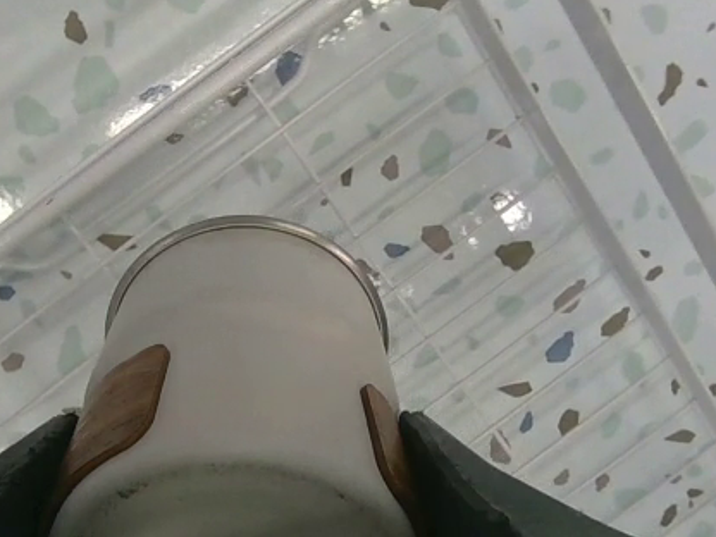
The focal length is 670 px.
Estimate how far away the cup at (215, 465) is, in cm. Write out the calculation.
Real size ≈ 5.6 cm
Edges: (59, 486), (397, 441)
Apparent size = √((397 − 59)² + (486 − 441)²) = 341 px
Depth = focal length × real size / apparent size = 670 × 5.6 / 341 = 11.0 cm
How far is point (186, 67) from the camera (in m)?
0.284
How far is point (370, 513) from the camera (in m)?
0.101
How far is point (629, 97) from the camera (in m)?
0.212
